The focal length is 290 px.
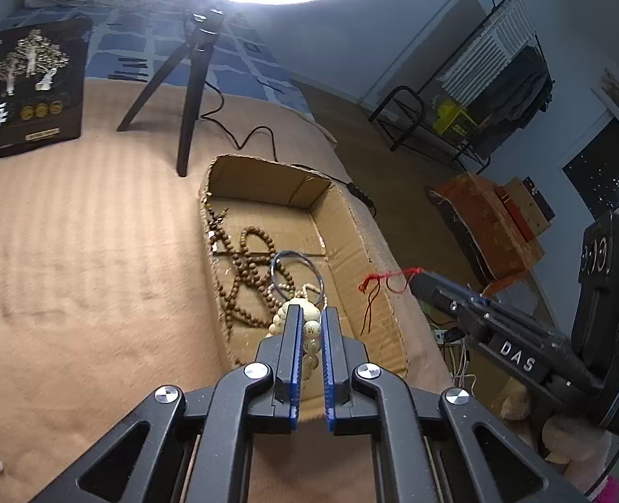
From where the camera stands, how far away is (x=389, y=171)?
1.573 meters

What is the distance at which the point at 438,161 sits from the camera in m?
2.320

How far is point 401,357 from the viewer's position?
272 millimetres

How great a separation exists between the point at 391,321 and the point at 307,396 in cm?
11.7

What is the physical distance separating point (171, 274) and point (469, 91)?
2244 mm

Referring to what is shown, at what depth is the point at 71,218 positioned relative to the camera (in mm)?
218

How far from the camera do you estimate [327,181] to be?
36.9cm

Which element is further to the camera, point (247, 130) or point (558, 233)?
point (558, 233)

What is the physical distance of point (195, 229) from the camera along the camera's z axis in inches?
11.79

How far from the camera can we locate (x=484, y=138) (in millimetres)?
2062

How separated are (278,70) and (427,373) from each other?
2.825 ft

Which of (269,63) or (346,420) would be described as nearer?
(346,420)

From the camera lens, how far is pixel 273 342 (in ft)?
0.317

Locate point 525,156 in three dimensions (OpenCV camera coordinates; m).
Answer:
(2.210, -0.951, 2.225)

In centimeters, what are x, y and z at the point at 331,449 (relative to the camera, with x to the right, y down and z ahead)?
(2.2, 19.8, 23.9)

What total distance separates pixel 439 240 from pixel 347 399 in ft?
4.954

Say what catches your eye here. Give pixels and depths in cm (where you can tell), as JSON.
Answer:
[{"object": "open cardboard box", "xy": [262, 171], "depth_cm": 32.7}, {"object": "cream bead bracelet", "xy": [309, 337]}, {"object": "metal bangle", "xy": [298, 271]}, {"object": "red cord", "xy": [377, 281]}, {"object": "black tripod", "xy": [190, 100], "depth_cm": 28.6}, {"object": "black printed bag", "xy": [5, 96]}]

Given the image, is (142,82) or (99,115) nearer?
(99,115)
